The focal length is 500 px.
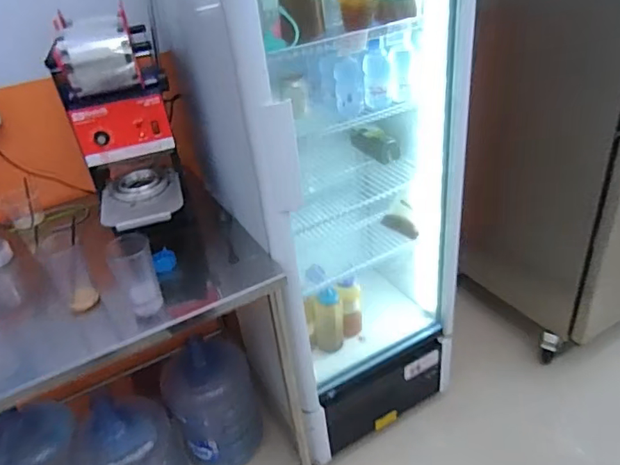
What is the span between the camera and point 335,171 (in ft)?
4.47

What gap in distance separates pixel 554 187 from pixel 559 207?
0.214 ft

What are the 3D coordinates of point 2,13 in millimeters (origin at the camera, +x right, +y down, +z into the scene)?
(-744, -529, 1201)

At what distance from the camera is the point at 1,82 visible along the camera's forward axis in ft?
4.05

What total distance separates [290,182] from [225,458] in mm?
963

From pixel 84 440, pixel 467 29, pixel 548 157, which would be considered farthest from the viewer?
pixel 548 157

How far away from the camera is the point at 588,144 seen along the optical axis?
1.36m

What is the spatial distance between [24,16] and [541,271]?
1.68m

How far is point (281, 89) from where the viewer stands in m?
1.11

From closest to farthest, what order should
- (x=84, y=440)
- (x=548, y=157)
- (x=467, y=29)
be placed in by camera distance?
(x=467, y=29), (x=84, y=440), (x=548, y=157)

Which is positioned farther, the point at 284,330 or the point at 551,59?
the point at 551,59

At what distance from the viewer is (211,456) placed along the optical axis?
1.49m

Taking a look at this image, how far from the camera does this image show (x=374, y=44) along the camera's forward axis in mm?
1081

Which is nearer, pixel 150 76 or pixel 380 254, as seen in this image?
pixel 150 76

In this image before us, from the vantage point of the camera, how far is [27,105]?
1.24 metres

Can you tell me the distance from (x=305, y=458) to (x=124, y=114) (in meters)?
1.00

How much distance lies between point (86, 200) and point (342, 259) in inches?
28.45

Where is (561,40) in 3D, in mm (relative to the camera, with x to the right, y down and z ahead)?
(670, -513, 1324)

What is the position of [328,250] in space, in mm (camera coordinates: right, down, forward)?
(52, 50, 1416)

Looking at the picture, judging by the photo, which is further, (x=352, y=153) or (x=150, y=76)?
(x=352, y=153)

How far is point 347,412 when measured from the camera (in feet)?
4.67

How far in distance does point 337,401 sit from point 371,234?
47.5 cm

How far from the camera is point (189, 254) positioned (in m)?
1.23
